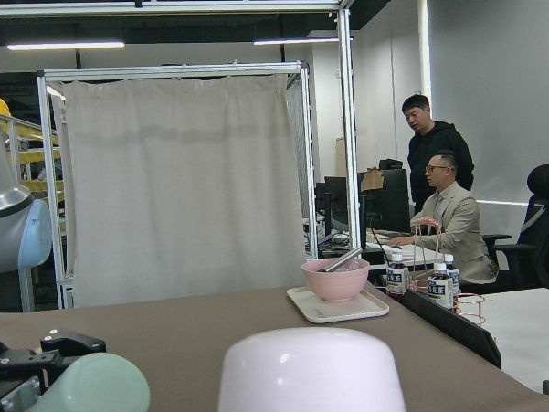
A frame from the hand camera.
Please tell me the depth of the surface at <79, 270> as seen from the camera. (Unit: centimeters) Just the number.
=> 189.3
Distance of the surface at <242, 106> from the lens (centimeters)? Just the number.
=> 197.8
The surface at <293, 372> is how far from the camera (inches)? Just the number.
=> 4.6
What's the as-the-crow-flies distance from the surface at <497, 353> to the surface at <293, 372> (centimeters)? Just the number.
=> 81.4
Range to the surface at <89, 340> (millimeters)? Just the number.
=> 485
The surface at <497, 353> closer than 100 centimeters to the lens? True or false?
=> true
